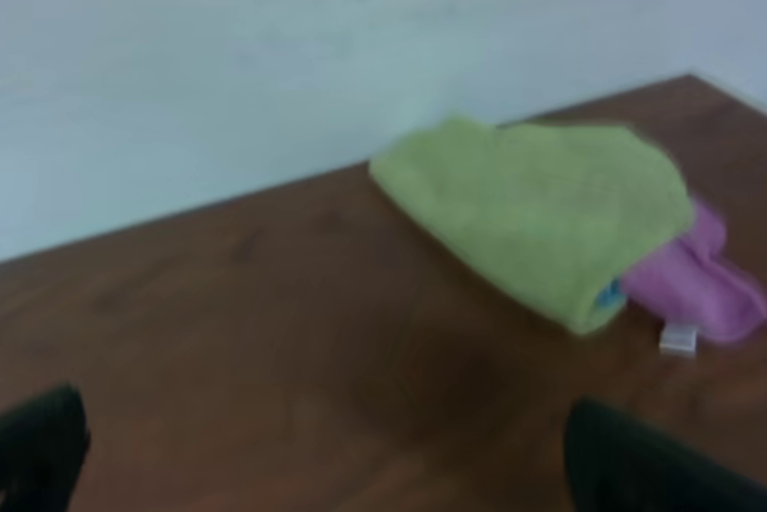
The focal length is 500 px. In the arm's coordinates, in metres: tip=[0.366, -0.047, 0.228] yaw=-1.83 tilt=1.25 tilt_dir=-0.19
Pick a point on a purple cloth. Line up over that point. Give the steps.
Purple cloth: at (682, 282)
Where the gripper would land: below the picture
Gap right in the picture ≈ 0.207 m
Gap up in the picture ≈ 0.185 m
Picture right, in the arm's axes = (cos(yaw), sin(yaw)) = (cos(-1.83), sin(-1.83)) = (-0.256, -0.967)
Picture up, in the arm's axes = (-sin(yaw), cos(yaw)) = (0.967, -0.256)
Move = gap right × picture right + gap up × picture up = 0.207 × (-0.256, -0.967) + 0.185 × (0.967, -0.256) = (0.126, -0.248) m
Target = tip + move = (0.366, -0.047) + (0.126, -0.248) = (0.492, -0.295) m
Distance to move = √(0.126² + (-0.248)²) = 0.278 m
Lined up before the move (within 0.02 m)? 0.278 ≥ 0.02, so no
